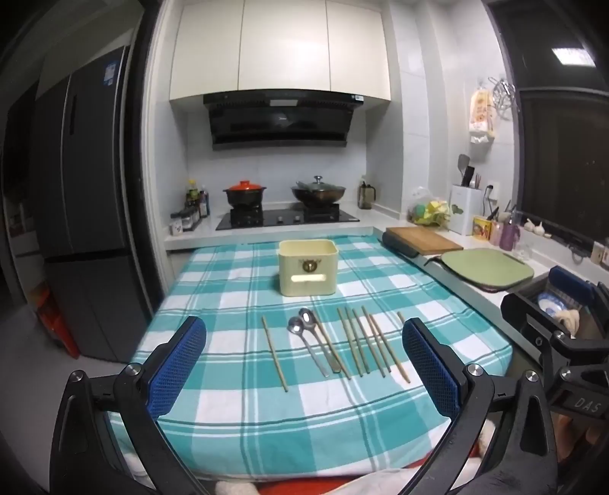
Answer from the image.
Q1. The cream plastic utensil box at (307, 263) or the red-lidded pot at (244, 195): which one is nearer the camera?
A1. the cream plastic utensil box

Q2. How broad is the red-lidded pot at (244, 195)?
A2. 8 in

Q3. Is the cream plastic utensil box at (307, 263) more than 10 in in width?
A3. no

